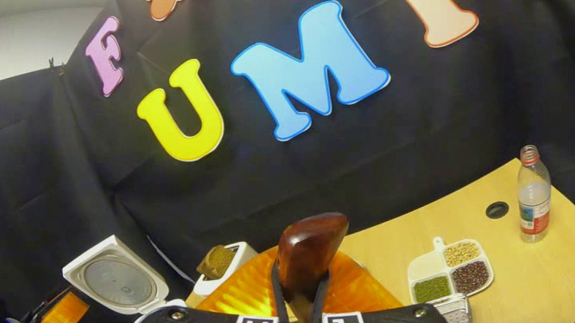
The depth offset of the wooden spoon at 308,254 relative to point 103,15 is -60.6 cm.
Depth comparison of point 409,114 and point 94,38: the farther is point 94,38.
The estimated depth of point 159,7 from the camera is 65.7 cm.
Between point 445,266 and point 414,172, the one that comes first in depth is point 445,266.
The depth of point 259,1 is 57.8 cm.
